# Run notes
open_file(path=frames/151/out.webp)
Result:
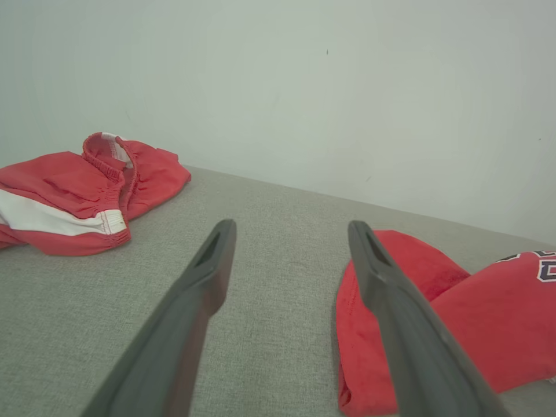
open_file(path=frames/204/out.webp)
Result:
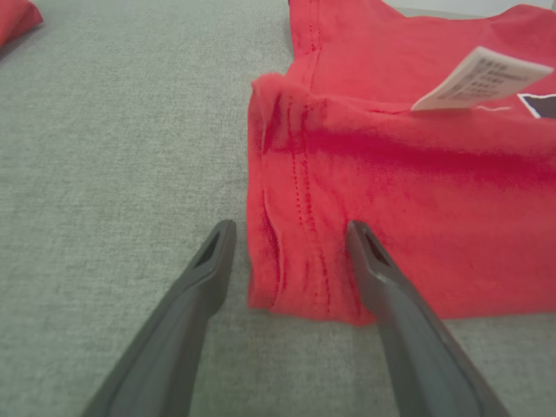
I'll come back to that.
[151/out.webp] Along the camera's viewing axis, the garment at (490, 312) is 25.4 cm out.
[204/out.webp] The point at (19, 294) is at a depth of 9.2 cm.
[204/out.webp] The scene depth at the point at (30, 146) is 12.6 cm.
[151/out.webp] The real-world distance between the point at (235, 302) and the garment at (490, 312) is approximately 23.1 cm.
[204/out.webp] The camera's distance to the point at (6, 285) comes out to 9.3 cm.
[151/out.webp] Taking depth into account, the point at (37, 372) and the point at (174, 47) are 59.0 cm apart.
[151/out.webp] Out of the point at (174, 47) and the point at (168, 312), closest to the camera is the point at (168, 312).
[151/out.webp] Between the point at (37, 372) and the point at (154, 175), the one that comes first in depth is the point at (37, 372).
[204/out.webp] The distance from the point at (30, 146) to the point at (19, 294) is 7.1 cm.
